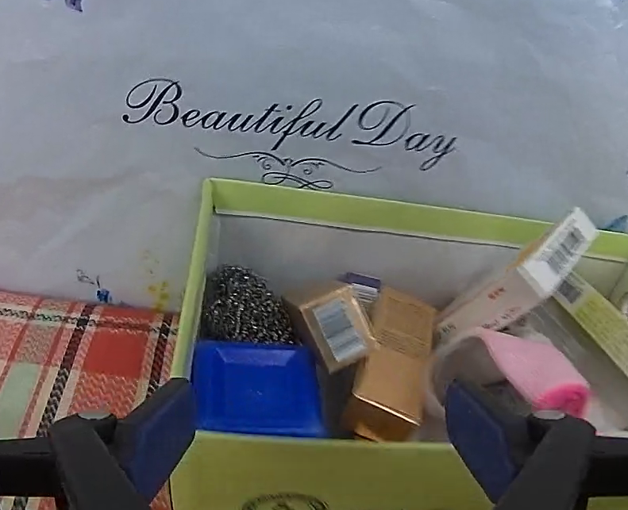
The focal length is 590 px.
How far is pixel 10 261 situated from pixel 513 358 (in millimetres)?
296

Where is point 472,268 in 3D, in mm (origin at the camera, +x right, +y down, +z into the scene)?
(96, 8, 349)

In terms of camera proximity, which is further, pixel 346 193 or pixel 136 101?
pixel 346 193

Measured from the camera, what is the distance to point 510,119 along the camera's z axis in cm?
30.1

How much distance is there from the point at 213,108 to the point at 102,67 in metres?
0.061

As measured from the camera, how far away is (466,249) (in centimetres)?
34.1

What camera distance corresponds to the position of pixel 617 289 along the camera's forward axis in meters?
0.363

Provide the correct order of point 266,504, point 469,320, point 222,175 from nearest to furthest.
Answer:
point 266,504 < point 469,320 < point 222,175

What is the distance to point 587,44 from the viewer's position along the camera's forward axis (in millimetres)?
277

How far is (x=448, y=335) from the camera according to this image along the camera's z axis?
0.277 m

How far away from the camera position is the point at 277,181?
0.318m

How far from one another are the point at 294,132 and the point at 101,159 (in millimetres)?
105

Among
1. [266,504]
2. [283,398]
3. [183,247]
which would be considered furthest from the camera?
[183,247]

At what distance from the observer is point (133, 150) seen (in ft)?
0.981

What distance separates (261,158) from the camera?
12.15 inches

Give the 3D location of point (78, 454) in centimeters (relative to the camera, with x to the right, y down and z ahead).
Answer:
(-3.8, 3.2, 8.5)

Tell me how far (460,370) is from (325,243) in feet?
0.368

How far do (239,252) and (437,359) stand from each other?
5.18 inches

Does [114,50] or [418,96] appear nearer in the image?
[114,50]

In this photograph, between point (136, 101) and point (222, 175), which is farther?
point (222, 175)

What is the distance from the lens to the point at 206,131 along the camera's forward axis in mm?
295

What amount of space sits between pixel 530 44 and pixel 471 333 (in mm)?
151

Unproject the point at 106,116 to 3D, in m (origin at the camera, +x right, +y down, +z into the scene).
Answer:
(-0.107, -0.071, 0.285)
